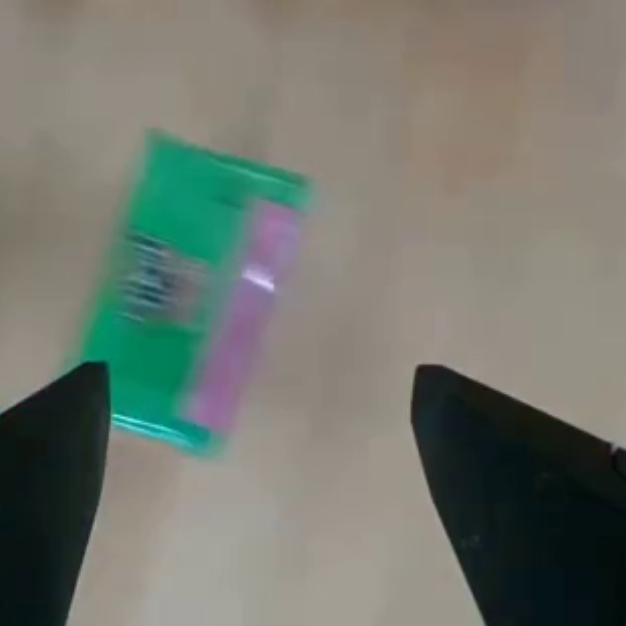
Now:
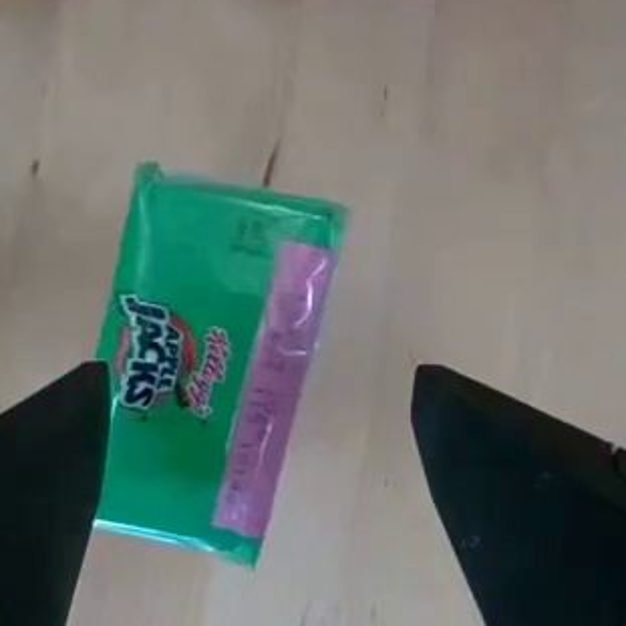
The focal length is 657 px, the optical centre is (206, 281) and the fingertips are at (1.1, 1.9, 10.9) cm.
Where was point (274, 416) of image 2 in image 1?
[242, 335]
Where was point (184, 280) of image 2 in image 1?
[179, 221]
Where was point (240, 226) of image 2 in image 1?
[227, 184]
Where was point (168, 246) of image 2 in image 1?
[169, 193]
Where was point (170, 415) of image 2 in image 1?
[160, 328]
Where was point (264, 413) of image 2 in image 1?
[234, 332]
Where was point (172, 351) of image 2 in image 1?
[166, 276]
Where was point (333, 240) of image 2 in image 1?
[300, 203]
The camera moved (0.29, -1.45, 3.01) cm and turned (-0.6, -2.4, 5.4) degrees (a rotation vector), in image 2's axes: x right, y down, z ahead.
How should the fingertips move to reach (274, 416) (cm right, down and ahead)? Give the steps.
In image 1: (242, 335)
Lens distortion: small
With the camera's turn undone = (242, 335) rotated by (0.6, 2.4, -5.4) degrees = (274, 323)
Disparity in y = 323 - 416 = -93 px
Pixels from centre = 323 - 281 = 42 px
Depth = (focal length * move down - pixels from centre * move ahead) / disparity = (657 * (-1.45) - 42 * 3.01) / (-93) = (-952.65 - 126.42) / (-93) = -1079.07 / (-93) = 11.6 cm
Right of the camera = (x - centre x) * depth / focal length = (274 - 206) * 11.6 / 657 = 1.2 cm
Down from the camera = (y - centre y) * depth / focal length = (416 - 281) * 11.6 / 657 = 2.4 cm
Offset = (right, down, depth) - fingertips = (1.2, 2.4, 11.6) - (1.1, 1.9, 10.9) = (0.1, 0.5, 0.7) cm
If I closed now, would that point be between the fingertips? yes
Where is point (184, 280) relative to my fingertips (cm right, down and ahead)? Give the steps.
In image 1: (179, 221)
Lens distortion: small
With the camera's turn undone = (179, 221) rotated by (0.6, 2.4, -5.4) degrees = (201, 216)
Disparity in y = 216 - 280 = -64 px
Pixels from centre = 216 - 281 = -65 px
Depth = (focal length * move down - pixels from centre * move ahead) / disparity = (657 * (-1.45) - (-65) * 3.01) / (-64) = (-952.65 - (-195.65)) / (-64) = -757 / (-64) = 11.8 cm
Right of the camera = (x - centre x) * depth / focal length = (184 - 206) * 11.8 / 657 = -0.4 cm
Down from the camera = (y - centre y) * depth / focal length = (280 - 281) * 11.8 / 657 = 0.0 cm
Offset = (right, down, depth) - fingertips = (-0.4, 0.0, 11.8) - (1.1, 1.9, 10.9) = (-1.5, -1.9, 0.9) cm
If I closed now, would that point be between the fingertips? maybe
